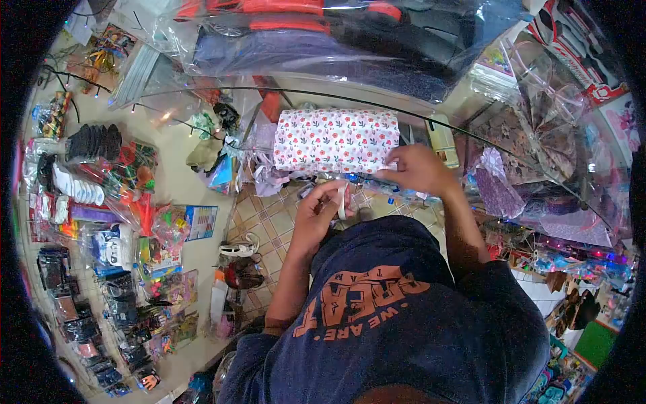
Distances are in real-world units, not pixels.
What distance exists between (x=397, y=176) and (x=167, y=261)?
125.4 cm

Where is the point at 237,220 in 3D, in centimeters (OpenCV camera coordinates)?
(-75.7, 17.6, 156.4)

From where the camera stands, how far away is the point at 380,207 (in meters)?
1.514

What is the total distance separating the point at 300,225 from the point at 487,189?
480mm

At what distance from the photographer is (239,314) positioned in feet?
4.852

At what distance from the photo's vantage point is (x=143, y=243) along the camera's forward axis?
0.720 metres

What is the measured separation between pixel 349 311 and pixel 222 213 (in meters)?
1.515

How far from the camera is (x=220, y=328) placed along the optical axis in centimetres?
140.3

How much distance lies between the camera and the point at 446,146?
1.620 ft

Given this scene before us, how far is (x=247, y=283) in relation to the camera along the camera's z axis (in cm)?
149.2

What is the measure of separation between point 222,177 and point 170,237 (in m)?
0.470

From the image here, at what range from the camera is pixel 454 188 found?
1.007 ft

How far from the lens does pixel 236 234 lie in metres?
1.539

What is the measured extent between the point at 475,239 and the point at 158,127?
3.666ft

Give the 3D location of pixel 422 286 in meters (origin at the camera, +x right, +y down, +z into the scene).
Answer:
(0.124, 0.119, 0.242)

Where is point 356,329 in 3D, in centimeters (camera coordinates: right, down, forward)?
(3.2, 15.7, 21.2)

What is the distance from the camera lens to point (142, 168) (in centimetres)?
55.5
